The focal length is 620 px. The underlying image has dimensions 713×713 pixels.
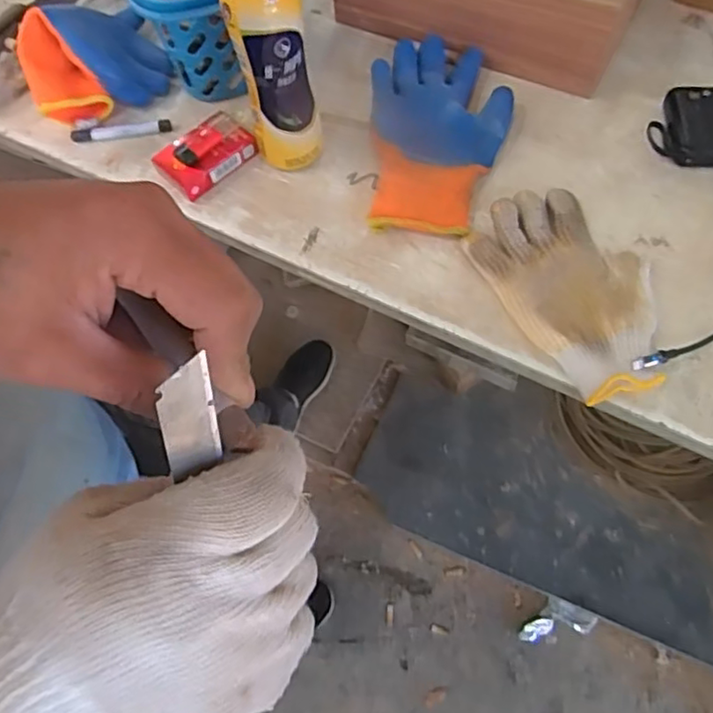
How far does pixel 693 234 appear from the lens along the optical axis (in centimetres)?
55.9

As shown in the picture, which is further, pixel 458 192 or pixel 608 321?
pixel 458 192

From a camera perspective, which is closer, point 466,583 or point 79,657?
point 79,657

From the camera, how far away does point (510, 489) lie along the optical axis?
4.071 feet

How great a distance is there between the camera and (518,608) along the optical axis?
3.822 ft

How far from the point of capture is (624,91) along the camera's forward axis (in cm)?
64.0

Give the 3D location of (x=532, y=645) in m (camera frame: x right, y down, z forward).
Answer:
(0.325, 0.535, 1.153)

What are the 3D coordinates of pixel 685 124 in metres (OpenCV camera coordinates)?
(0.307, -0.217, 0.582)

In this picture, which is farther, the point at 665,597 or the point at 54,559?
the point at 665,597

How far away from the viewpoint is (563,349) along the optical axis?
1.668 feet

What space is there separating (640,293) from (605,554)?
31.95 inches

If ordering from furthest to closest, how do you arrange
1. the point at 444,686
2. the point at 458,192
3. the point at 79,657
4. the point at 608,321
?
the point at 444,686, the point at 458,192, the point at 608,321, the point at 79,657

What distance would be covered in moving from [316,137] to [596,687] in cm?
107.1

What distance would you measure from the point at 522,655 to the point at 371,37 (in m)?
1.053

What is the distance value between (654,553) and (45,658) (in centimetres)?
120.7

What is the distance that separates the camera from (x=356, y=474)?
4.233 ft

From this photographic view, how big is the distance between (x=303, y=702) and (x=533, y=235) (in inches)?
38.13

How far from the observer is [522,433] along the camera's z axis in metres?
1.285

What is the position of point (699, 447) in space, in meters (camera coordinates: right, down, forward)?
(0.266, 0.071, 0.483)

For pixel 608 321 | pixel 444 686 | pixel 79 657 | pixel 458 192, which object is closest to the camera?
pixel 79 657

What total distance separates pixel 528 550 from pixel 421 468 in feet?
0.846

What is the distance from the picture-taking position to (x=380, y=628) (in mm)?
1181

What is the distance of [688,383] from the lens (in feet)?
1.656
